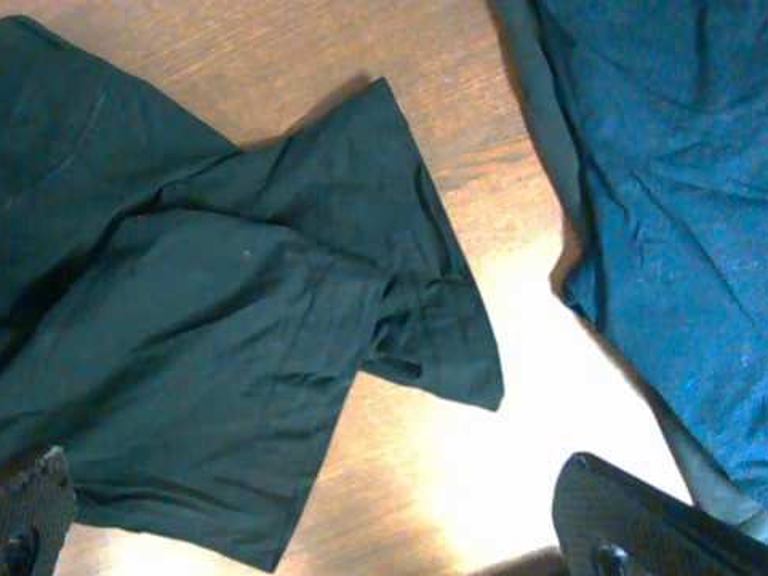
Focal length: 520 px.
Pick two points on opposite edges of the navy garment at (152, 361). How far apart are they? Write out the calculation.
Physical size ≈ 34.9 cm
Endpoints: (112, 526), (210, 128)
Size in pixels = sqrt((210 - 112)^2 + (526 - 128)^2) = 410 px
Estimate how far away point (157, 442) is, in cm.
44.5
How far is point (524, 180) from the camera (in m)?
0.413
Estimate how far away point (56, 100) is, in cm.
42.4
